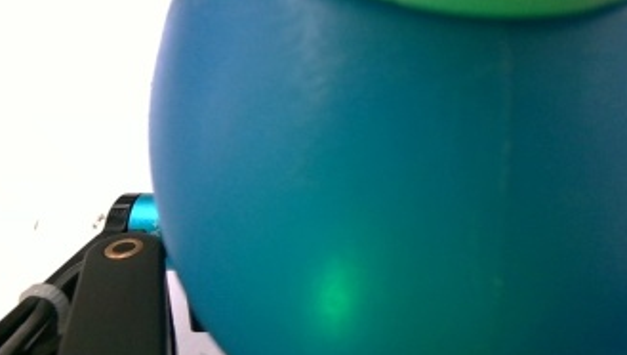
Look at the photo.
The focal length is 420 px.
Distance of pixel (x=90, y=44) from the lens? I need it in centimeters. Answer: About 28.3 cm from the camera.
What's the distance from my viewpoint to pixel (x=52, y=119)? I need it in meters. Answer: Depth: 0.245 m.
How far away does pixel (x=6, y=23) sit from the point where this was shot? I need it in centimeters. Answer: Around 29.2 cm.
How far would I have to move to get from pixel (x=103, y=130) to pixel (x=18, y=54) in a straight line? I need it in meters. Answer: The distance is about 0.100 m.
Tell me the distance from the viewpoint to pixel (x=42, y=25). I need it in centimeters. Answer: Somewhere near 29.2 cm.
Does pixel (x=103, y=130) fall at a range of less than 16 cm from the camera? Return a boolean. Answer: False
